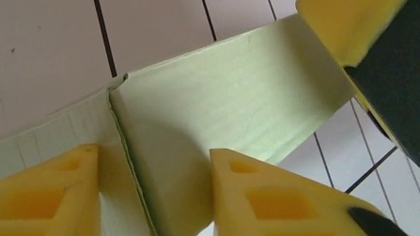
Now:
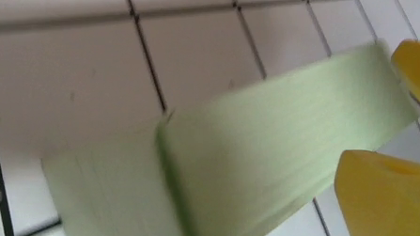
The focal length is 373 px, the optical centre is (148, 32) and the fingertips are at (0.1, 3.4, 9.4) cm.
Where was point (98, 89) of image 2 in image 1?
[42, 46]
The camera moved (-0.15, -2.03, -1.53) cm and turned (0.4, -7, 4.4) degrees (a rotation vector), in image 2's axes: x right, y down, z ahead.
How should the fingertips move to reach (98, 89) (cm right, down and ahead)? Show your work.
In image 1: (42, 46)
Lens distortion: small
Corrected for the turn = (42, 46) rotated by (-0.4, 7, -4.4) degrees = (91, 54)
Parallax in y = 54 - 89 = -35 px
Pixels from centre = 54 - 32 = 22 px
Depth = (focal length · move down - pixels from centre · move ahead) / parallax = (373 · (-2.03) - 22 · (-1.53)) / (-35) = (-757.19 - (-33.66)) / (-35) = -723.53 / (-35) = 20.7 cm
Right of the camera = (x - centre x) · depth / focal length = (98 - 148) · 20.7 / 373 = -2.8 cm
Down from the camera = (y - centre y) · depth / focal length = (89 - 32) · 20.7 / 373 = 3.2 cm
Offset = (right, down, depth) - fingertips = (-2.8, 3.2, 20.7) - (0.1, 3.4, 9.4) = (-2.9, -0.2, 11.3) cm
Between the fingers? no
